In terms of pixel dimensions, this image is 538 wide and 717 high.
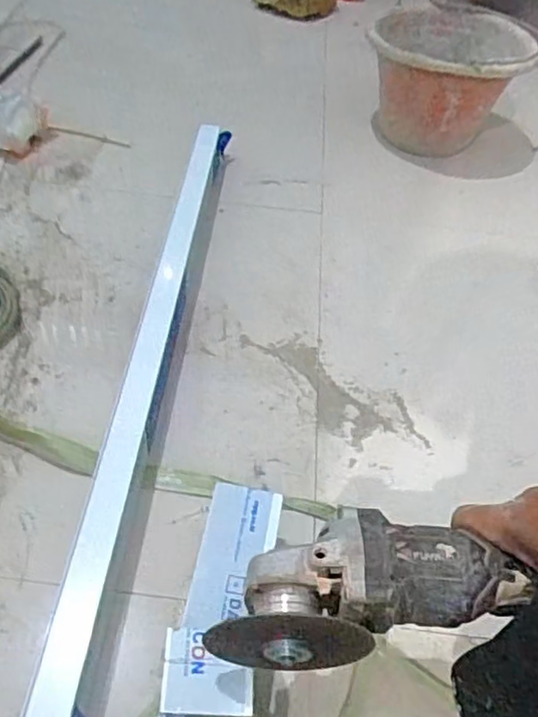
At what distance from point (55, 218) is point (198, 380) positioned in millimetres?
349

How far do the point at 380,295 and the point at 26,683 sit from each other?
607 mm

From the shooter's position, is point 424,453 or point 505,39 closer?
point 424,453

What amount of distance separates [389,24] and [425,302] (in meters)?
0.47

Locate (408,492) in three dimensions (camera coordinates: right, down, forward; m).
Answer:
(0.143, 0.138, 0.622)

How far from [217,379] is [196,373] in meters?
0.02

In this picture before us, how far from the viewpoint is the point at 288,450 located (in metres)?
0.63

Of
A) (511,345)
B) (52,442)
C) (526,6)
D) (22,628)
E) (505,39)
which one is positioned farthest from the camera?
(526,6)

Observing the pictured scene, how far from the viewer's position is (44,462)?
0.58 meters

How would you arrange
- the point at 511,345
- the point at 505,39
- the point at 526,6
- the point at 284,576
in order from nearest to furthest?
the point at 284,576 < the point at 511,345 < the point at 505,39 < the point at 526,6

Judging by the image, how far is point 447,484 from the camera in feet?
2.07

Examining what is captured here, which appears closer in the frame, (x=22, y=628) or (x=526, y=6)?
(x=22, y=628)

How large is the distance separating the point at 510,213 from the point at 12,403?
792 mm

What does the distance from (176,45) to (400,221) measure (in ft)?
2.54

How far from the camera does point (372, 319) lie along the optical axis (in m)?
0.79

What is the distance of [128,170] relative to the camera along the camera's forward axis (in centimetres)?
96.1

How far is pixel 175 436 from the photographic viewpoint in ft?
2.01

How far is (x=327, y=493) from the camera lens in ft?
2.00

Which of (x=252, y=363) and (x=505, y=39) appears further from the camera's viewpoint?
(x=505, y=39)

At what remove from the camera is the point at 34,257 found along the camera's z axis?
77.8cm

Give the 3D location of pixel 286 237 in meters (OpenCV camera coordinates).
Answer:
(0.024, -0.173, 0.881)

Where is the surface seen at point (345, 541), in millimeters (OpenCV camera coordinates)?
(47, 113, 369)

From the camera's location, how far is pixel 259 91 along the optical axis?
146.7cm
